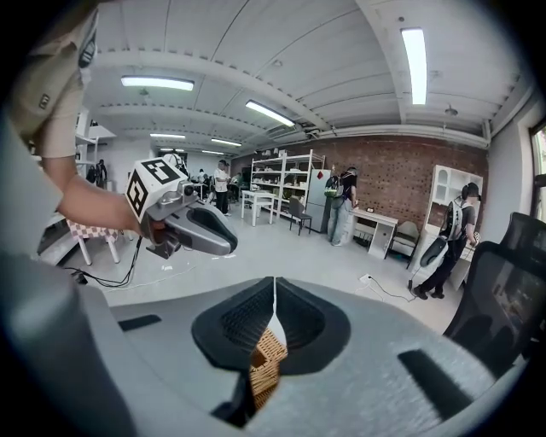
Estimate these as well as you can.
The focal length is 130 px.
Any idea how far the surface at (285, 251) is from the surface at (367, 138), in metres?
about 3.188m

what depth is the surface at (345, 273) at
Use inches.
about 63.7in

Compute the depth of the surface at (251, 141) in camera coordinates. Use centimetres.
about 503.6cm

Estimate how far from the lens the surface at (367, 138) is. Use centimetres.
about 240.0cm

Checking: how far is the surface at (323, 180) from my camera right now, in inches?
about 114.0in

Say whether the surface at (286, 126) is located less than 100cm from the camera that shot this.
nope

